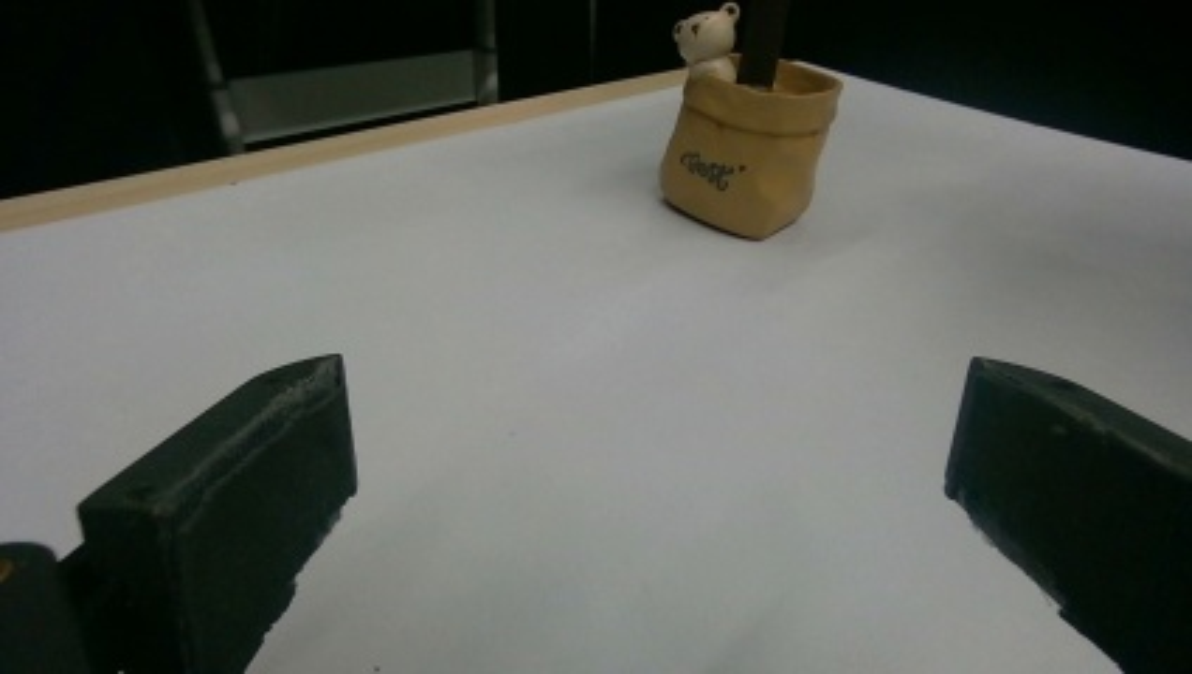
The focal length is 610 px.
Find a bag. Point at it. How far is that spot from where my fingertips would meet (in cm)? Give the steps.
Where the fingertips would meet: pixel (647, 377), depth ≈ 11.4 cm
Bag: pixel (752, 133), depth ≈ 29.7 cm
Ahead = object depth − fingertip depth = 29.7 − 11.4 = 18.3 cm
Right of the fingertips ≈ 6.6 cm
Down from the fingertips ≈ -10.7 cm
Straight-line distance = √(ahead² + right² + down²) = √(18.3² + 6.6² + (-10.7)²) = 22.2 cm
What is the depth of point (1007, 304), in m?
0.303
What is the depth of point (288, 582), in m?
0.069
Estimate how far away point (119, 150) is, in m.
1.193
